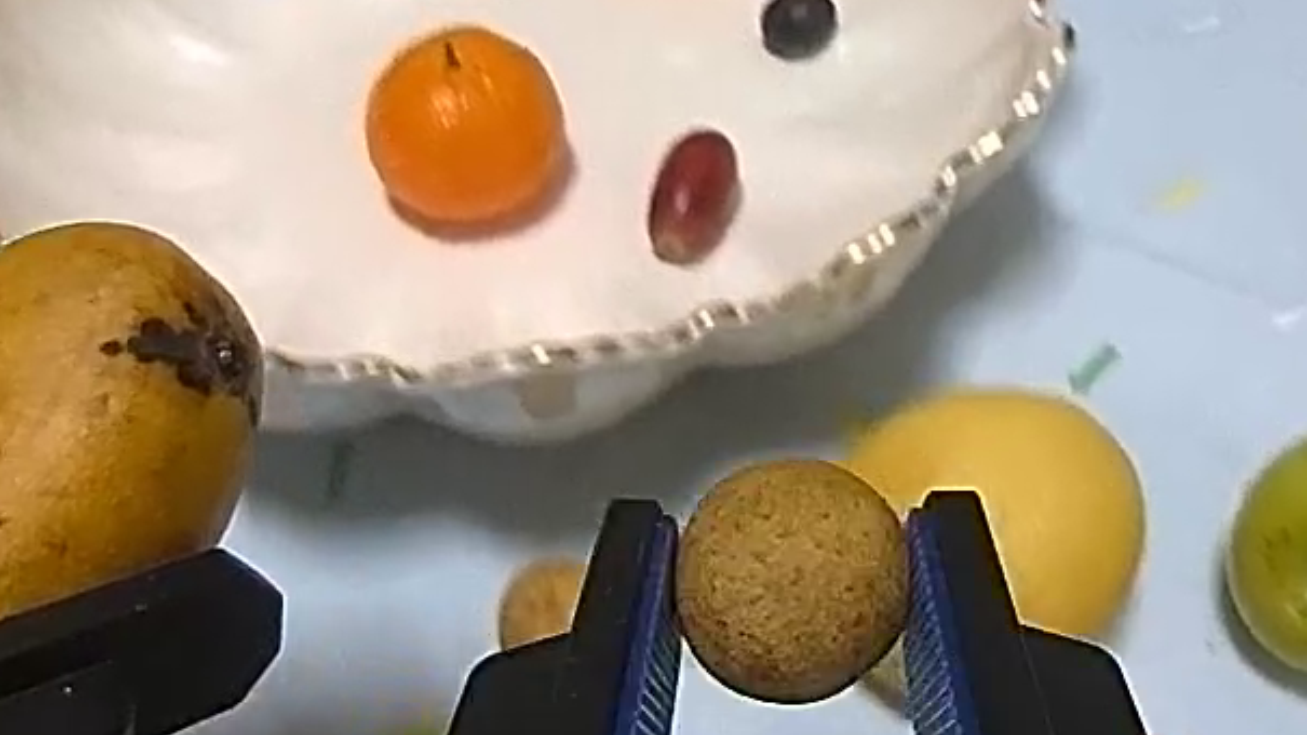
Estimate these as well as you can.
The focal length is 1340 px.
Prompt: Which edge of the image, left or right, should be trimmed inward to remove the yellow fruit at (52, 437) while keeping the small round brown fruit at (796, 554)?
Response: Left.

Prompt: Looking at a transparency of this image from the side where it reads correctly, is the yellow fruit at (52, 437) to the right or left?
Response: Left.

